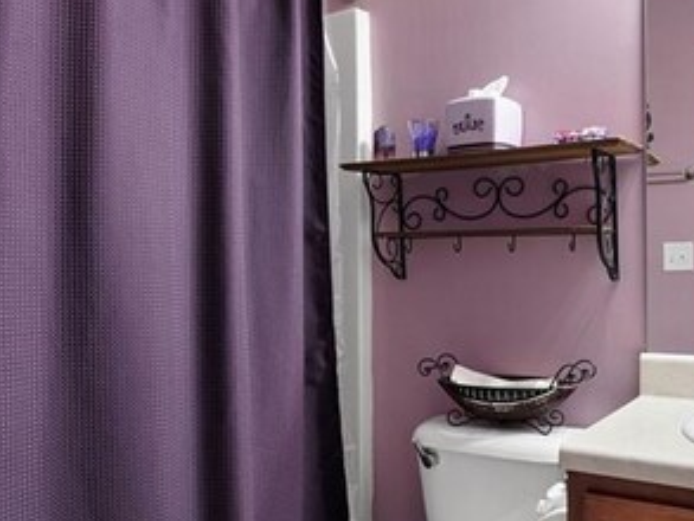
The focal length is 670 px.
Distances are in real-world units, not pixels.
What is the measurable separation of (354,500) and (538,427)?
0.69m

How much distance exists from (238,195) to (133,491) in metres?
0.63

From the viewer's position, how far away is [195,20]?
150cm

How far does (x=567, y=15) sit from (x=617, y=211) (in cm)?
52

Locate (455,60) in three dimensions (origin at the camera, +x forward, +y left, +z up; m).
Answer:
(1.88, -0.31, 0.56)

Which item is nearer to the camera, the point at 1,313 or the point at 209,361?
the point at 1,313

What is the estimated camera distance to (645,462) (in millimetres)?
1013

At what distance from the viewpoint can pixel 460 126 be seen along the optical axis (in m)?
1.68

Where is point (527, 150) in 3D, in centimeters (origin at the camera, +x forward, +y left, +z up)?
(158, -44, 26)

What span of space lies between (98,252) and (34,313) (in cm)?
15

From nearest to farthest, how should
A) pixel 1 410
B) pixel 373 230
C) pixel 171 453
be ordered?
1. pixel 1 410
2. pixel 171 453
3. pixel 373 230

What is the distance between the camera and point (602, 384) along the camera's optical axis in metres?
1.61

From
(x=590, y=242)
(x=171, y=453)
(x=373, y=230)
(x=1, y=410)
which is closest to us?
(x=1, y=410)

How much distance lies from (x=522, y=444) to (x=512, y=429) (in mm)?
90

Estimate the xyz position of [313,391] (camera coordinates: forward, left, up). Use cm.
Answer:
(186, 8, -36)

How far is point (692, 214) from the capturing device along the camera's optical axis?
4.97 ft

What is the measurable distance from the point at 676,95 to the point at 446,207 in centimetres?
66

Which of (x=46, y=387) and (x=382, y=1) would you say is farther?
(x=382, y=1)

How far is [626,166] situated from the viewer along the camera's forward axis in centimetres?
159

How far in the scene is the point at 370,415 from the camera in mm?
2021

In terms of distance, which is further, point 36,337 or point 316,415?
point 316,415

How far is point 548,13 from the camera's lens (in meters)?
1.70

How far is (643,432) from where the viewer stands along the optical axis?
1168mm
